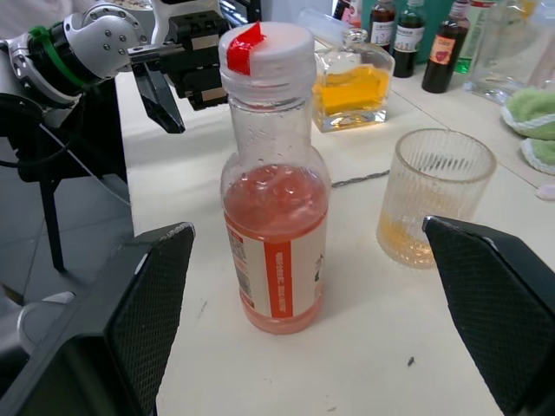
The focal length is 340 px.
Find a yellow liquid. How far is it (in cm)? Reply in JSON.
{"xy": [359, 88], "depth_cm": 41.7}
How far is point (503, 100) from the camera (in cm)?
46.6
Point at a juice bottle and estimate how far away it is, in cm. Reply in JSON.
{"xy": [276, 185], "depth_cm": 16.6}
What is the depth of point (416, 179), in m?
0.232
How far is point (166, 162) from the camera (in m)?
0.400
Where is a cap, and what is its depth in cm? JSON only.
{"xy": [282, 62], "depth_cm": 12.5}
